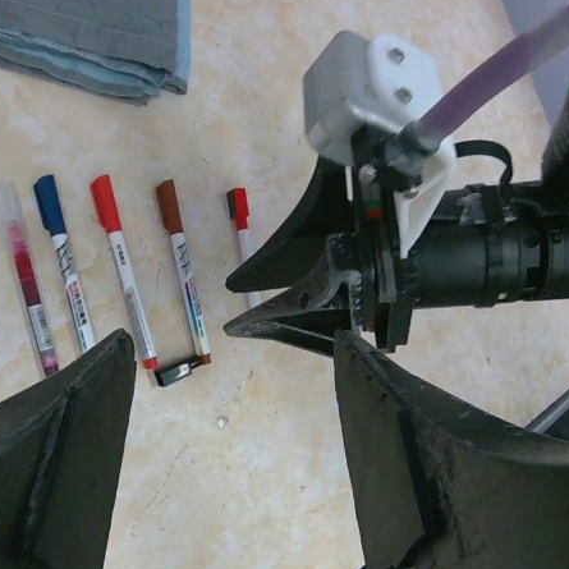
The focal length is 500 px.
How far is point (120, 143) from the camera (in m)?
0.375
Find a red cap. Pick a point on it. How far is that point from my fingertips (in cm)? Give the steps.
Where the fingertips would meet: at (236, 344), depth ~ 14.9 cm
Red cap: at (100, 188), depth ~ 35.2 cm
Ahead = object depth - fingertip depth = 35.2 - 14.9 = 20.3 cm
Right of the fingertips ~ -9.4 cm
Down from the fingertips ~ -8.3 cm
Total distance = sqrt(ahead**2 + right**2 + down**2) = sqrt(20.3**2 + (-9.4)**2 + (-8.3)**2) = 23.9 cm
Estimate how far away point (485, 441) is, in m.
0.071
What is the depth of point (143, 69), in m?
0.366
